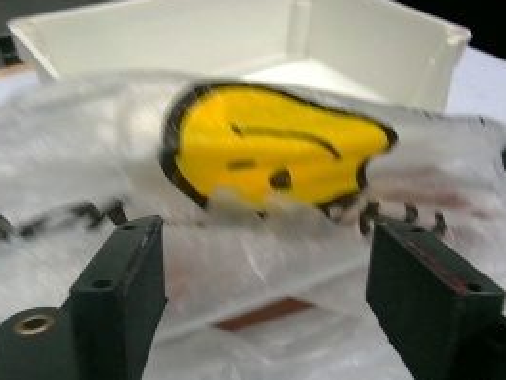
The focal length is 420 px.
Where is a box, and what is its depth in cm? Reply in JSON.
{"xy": [351, 45], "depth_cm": 40.3}
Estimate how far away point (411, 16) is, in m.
0.34
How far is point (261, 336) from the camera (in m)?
0.21
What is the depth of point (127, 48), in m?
0.35
